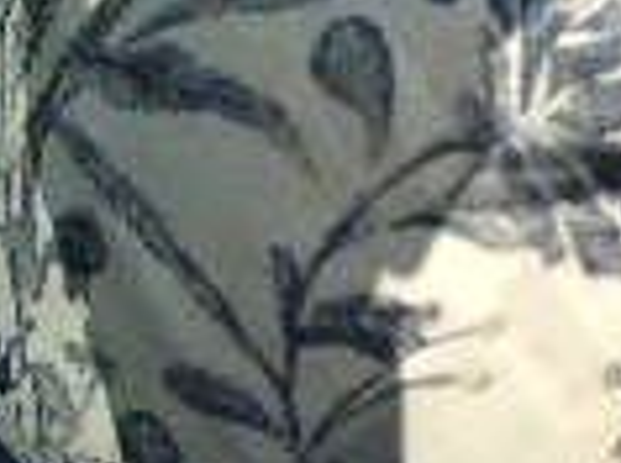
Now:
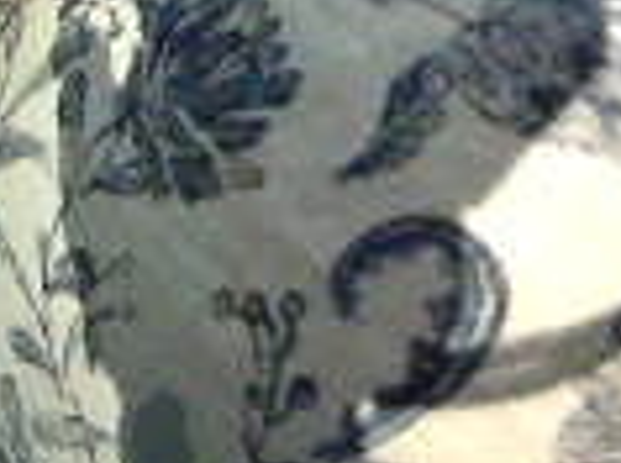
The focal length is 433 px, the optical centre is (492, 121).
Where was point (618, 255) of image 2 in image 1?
out of view
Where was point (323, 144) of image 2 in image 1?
out of view
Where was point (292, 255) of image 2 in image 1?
out of view
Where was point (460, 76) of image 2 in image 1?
out of view
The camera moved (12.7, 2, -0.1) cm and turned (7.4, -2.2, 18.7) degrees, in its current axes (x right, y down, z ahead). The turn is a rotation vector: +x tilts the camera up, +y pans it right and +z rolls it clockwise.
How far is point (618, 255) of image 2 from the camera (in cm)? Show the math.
In image 1: out of view, so can't triangulate
Depth by eye ≈ 10.1 cm
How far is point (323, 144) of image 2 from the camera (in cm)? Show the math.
In image 1: out of view, so can't triangulate
Depth by eye ≈ 10.7 cm
